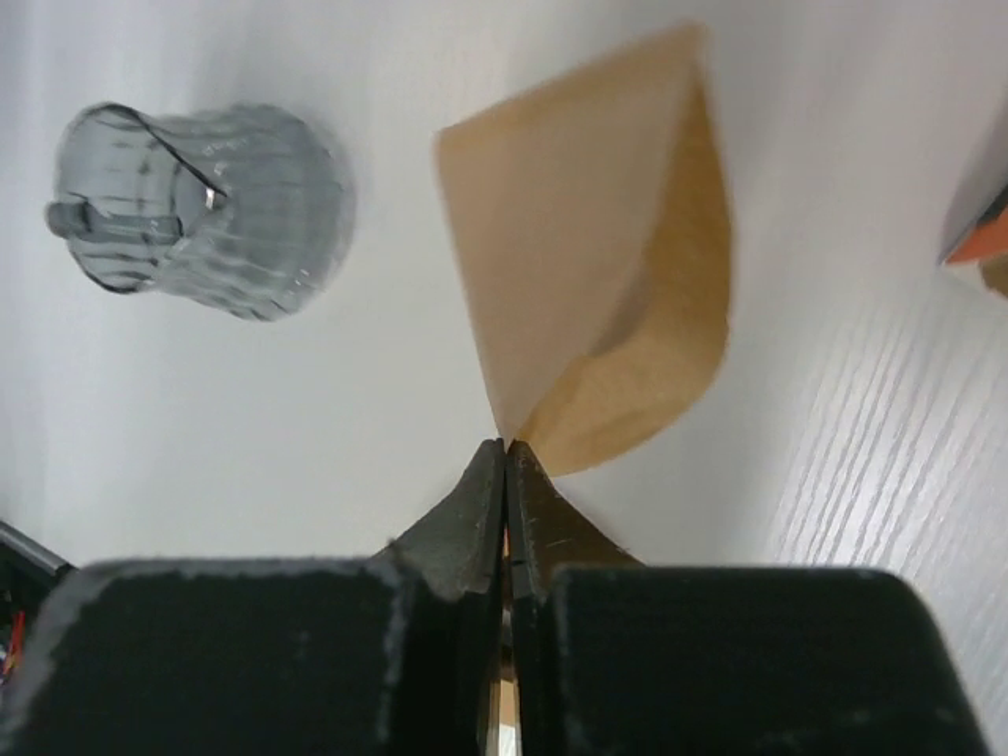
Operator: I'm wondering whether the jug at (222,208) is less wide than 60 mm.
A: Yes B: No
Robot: B
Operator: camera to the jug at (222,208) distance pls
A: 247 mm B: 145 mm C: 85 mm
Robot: A
